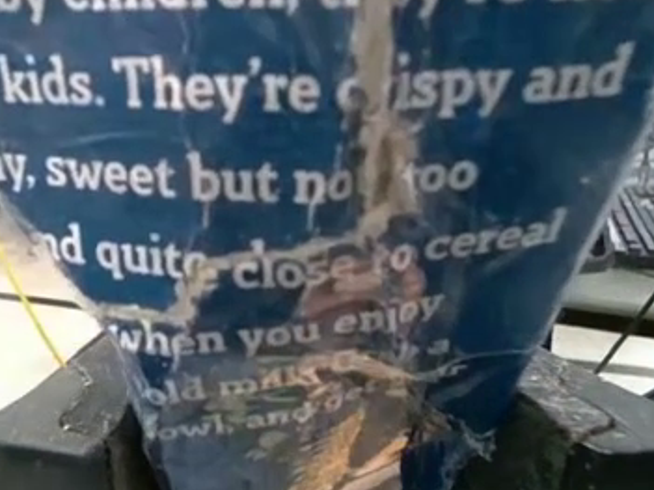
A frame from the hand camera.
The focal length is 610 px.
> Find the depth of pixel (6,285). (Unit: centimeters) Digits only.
321.9
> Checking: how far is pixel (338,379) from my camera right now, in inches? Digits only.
2.7
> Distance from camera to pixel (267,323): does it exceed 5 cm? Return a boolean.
True
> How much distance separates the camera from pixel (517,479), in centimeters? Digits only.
7.4
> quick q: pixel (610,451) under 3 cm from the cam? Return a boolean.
False
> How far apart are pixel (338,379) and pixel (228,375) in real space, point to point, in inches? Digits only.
0.5
